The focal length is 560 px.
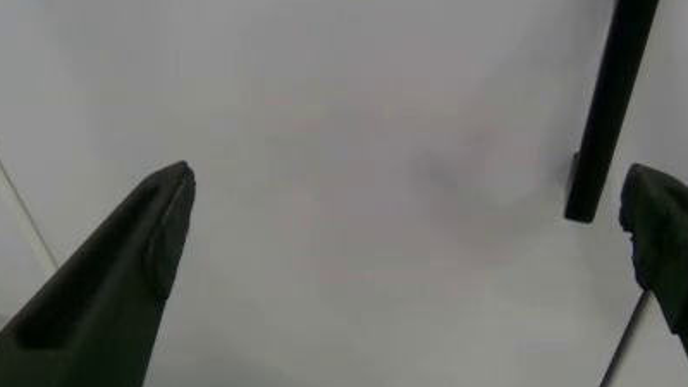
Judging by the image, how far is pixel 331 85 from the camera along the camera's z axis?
0.765ft

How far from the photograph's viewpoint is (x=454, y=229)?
0.254 meters

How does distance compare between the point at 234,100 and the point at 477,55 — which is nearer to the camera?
the point at 477,55

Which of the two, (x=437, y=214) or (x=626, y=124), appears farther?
(x=437, y=214)

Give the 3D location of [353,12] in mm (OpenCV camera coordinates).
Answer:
(4, -67, 209)

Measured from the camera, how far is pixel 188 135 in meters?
0.284

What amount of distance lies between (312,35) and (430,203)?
0.293 feet

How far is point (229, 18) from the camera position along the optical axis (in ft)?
0.763

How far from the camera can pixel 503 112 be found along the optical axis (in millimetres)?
210

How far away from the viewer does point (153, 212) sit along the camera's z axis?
0.347 ft

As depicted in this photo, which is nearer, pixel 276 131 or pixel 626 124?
pixel 626 124

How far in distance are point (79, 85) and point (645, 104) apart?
263 mm

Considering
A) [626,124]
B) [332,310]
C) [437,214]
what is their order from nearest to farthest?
[626,124]
[437,214]
[332,310]

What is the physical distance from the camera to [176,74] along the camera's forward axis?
0.865ft

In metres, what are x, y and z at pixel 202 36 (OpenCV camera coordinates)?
(-0.061, -0.067, 0.243)

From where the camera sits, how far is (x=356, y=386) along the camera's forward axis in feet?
1.194

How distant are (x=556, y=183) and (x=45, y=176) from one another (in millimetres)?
308

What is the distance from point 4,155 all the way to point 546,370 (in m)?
0.351

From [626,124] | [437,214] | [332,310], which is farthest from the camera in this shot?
[332,310]

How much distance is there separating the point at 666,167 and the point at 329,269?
0.173m

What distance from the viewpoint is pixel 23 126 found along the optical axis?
13.29 inches

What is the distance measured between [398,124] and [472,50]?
0.150 feet

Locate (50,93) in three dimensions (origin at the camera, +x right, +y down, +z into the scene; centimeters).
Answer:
(-15.7, -5.4, 30.8)
